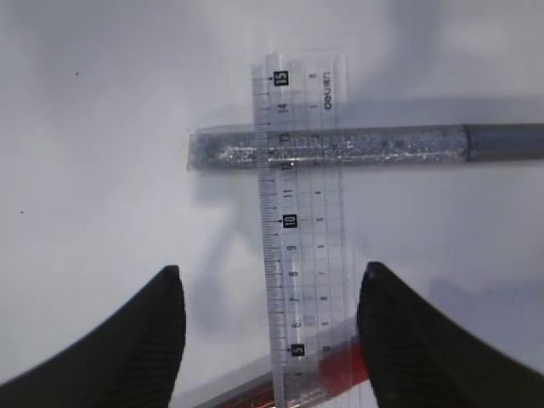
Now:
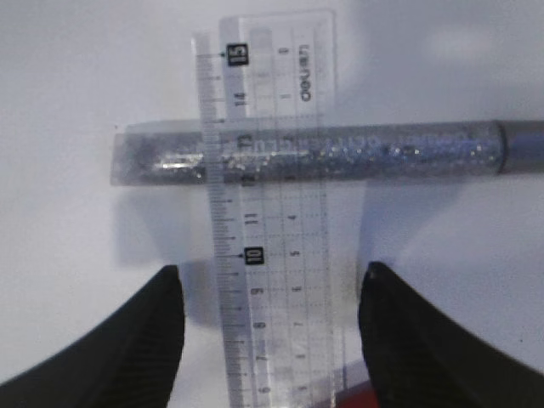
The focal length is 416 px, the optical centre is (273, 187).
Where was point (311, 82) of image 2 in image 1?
[331, 96]
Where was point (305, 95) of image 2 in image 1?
[327, 105]
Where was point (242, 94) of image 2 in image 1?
[284, 105]
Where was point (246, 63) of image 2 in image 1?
[287, 84]
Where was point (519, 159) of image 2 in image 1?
[479, 150]
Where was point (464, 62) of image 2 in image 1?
[441, 81]
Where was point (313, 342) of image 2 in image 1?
[332, 287]
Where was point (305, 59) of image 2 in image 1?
[327, 81]
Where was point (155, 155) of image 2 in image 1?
[220, 148]
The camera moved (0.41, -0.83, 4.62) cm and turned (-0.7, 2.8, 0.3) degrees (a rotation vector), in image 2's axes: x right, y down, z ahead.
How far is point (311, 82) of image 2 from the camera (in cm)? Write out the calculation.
Same point in image 1: (331, 96)
Lens distortion: small
With the camera's turn undone = (331, 96) rotated by (0.7, -2.8, -0.3) degrees = (310, 91)
Disparity in y = 91 - 82 = 9 px, too small to triangulate
Depth by eye ≈ 10.9 cm
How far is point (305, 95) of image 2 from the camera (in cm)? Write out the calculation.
Same point in image 1: (327, 105)
Lens distortion: small
With the camera's turn undone = (327, 105) rotated by (0.7, -2.8, -0.3) degrees = (306, 100)
Disparity in y = 100 - 95 = 5 px, too small to triangulate
Depth by eye ≈ 10.8 cm
